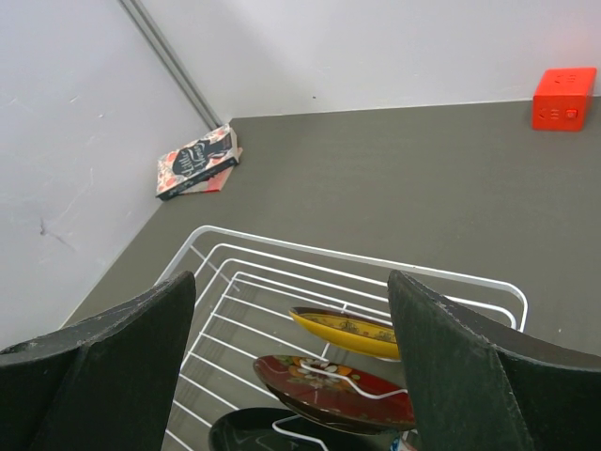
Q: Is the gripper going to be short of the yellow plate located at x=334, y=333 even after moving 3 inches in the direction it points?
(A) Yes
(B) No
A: B
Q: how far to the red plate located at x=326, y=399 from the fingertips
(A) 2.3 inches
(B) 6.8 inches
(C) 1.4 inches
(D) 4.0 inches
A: B
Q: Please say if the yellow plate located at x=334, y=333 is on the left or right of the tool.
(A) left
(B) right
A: B
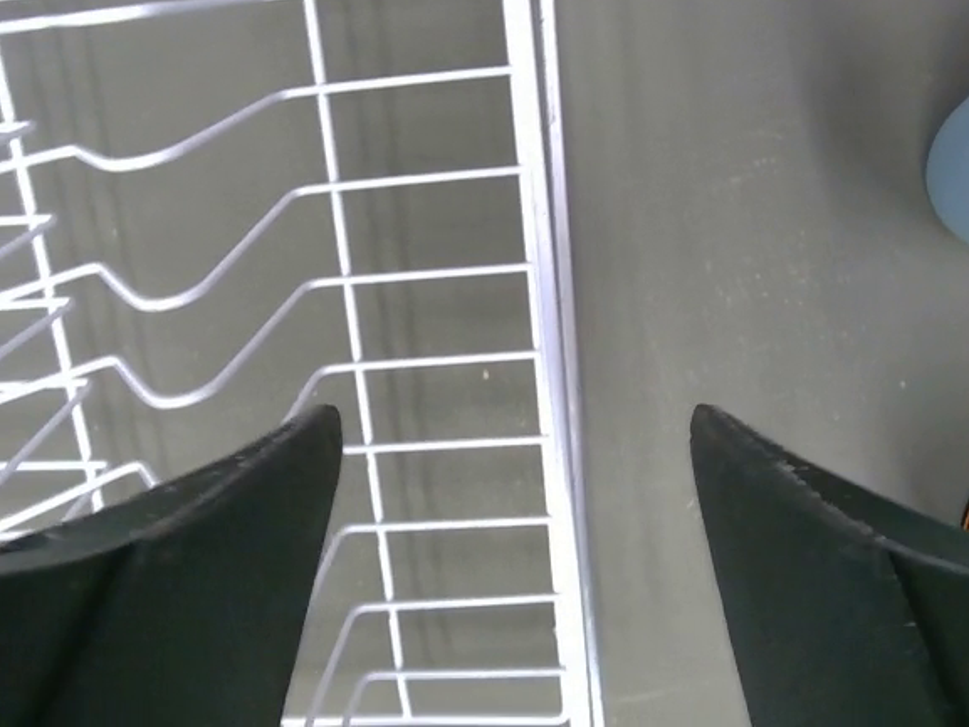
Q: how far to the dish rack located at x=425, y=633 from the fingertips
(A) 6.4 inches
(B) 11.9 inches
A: A
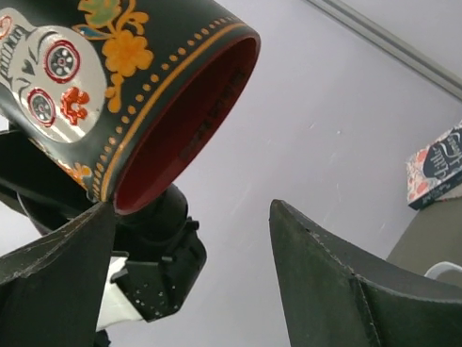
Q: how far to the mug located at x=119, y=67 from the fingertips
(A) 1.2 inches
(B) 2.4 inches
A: B
